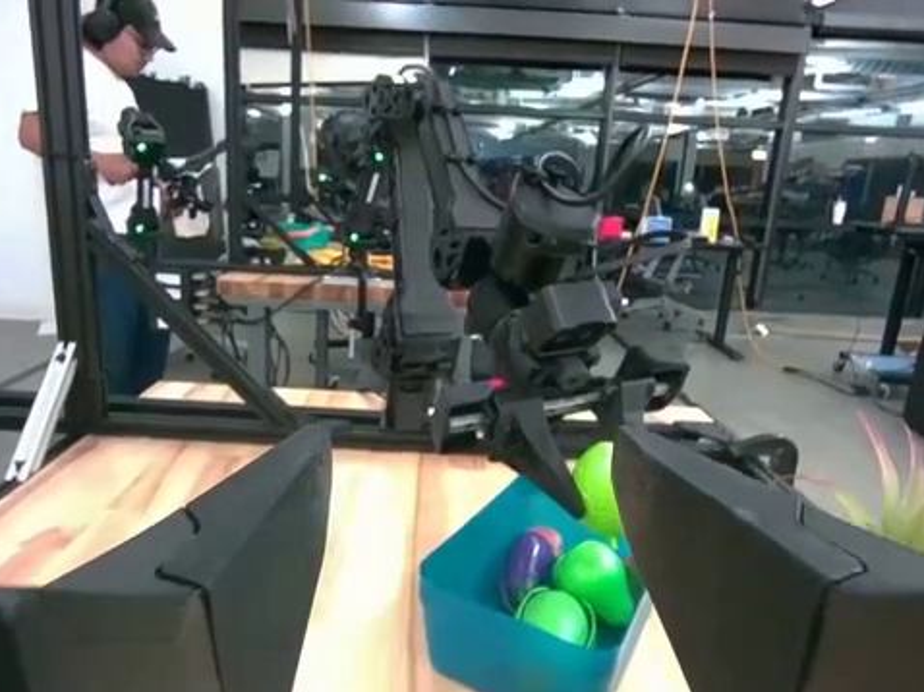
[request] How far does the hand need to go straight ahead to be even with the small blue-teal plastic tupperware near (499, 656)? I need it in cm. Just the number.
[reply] 17.2
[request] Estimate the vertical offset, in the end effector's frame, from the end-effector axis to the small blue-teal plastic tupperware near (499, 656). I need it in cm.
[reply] down: 23.3
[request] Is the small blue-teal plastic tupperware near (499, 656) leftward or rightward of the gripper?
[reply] right
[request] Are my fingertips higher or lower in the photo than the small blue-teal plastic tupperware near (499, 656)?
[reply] higher
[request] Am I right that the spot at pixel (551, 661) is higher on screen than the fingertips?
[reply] no
